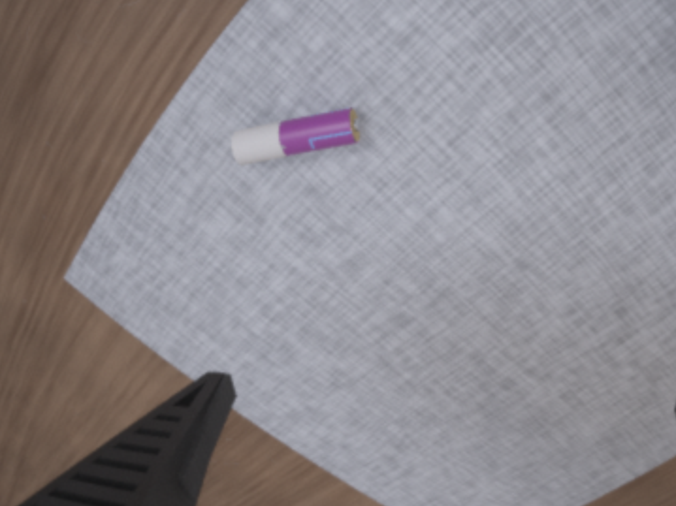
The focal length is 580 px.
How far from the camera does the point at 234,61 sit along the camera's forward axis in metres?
0.23

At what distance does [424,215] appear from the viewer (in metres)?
0.24

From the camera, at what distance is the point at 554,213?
23.0 cm

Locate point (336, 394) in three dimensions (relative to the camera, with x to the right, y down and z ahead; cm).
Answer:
(-0.2, 7.5, 30.7)

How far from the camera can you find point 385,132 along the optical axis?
8.98 inches

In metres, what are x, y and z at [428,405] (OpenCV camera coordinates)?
(0.047, 0.081, 0.299)

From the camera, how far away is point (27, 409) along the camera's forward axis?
384 mm

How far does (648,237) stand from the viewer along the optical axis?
22.5 cm

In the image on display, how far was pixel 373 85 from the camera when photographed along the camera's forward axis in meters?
0.22

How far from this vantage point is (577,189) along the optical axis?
8.75 inches
